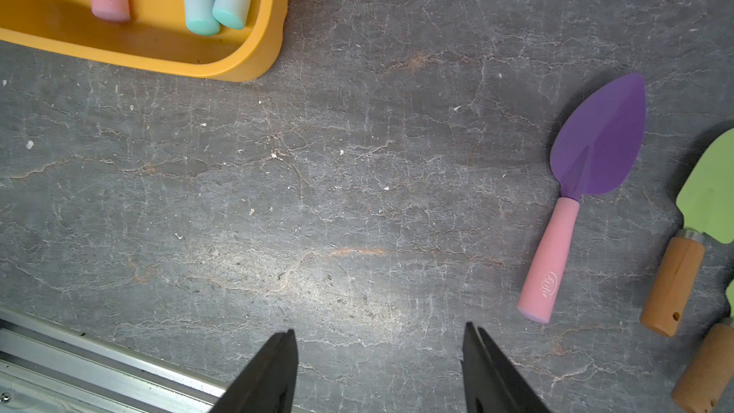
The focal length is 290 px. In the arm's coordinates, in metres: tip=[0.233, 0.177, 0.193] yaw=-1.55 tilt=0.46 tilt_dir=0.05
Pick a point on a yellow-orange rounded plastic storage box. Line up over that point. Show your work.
Yellow-orange rounded plastic storage box: pixel (26, 2)
Where the gripper would land: (378, 246)
Error right in the picture ~ -0.304 m
Error up in the picture ~ 0.198 m
Picture right, in the arm's axes = (cos(yaw), sin(yaw)) = (cos(-1.55), sin(-1.55)) = (0.021, -1.000)
Picture up, in the arm's axes = (-sin(yaw), cos(yaw)) = (1.000, 0.021)
Move = error right * picture right + error up * picture up = -0.304 * (0.021, -1.000) + 0.198 * (1.000, 0.021) = (0.192, 0.308) m
New position = tip + move = (0.233, 0.177) + (0.192, 0.308) = (0.425, 0.485) m
Distance to move = sqrt(0.192**2 + 0.308**2) = 0.363 m
Already lined up (within 0.02 m)? 0.363 >= 0.02, so no
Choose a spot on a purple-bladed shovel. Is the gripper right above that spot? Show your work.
Purple-bladed shovel: pixel (594, 152)
Where the gripper would land: (378, 246)
Error right in the picture ~ 0.194 m
Error up in the picture ~ 0.083 m
Picture right, in the arm's axes = (cos(yaw), sin(yaw)) = (cos(-1.55), sin(-1.55)) = (0.021, -1.000)
Picture up, in the arm's axes = (-sin(yaw), cos(yaw)) = (1.000, 0.021)
Move = error right * picture right + error up * picture up = 0.194 * (0.021, -1.000) + 0.083 * (1.000, 0.021) = (0.087, -0.192) m
New position = tip + move = (0.233, 0.177) + (0.087, -0.192) = (0.320, -0.015) m
Distance to move = sqrt(0.087**2 + (-0.192)**2) = 0.211 m
Lined up (within 0.02 m)? 0.211 >= 0.02, so no
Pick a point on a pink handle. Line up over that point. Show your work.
Pink handle: pixel (539, 292)
Where the gripper would land: (378, 246)
Error right in the picture ~ 0.133 m
Error up in the picture ~ -0.028 m
Picture right, in the arm's axes = (cos(yaw), sin(yaw)) = (cos(-1.55), sin(-1.55)) = (0.021, -1.000)
Picture up, in the arm's axes = (-sin(yaw), cos(yaw)) = (1.000, 0.021)
Move = error right * picture right + error up * picture up = 0.133 * (0.021, -1.000) + (-0.028) * (1.000, 0.021) = (-0.025, -0.134) m
New position = tip + move = (0.233, 0.177) + (-0.025, -0.134) = (0.208, 0.043) m
Distance to move = sqrt((-0.025)**2 + (-0.134)**2) = 0.136 m
Already lined up (within 0.02 m)? 0.136 >= 0.02, so no
